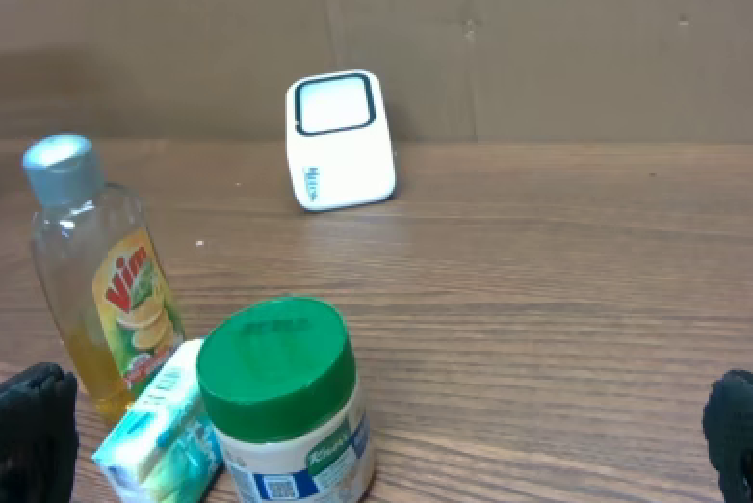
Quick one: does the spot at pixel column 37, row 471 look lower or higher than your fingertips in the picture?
lower

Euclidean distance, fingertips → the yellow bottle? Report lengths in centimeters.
approx. 25.9 cm

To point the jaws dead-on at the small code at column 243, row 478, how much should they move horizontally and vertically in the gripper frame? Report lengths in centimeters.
left: 7.2 cm, down: 16.0 cm

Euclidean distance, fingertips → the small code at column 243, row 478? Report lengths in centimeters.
approx. 21.0 cm

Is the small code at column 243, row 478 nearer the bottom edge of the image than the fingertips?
yes

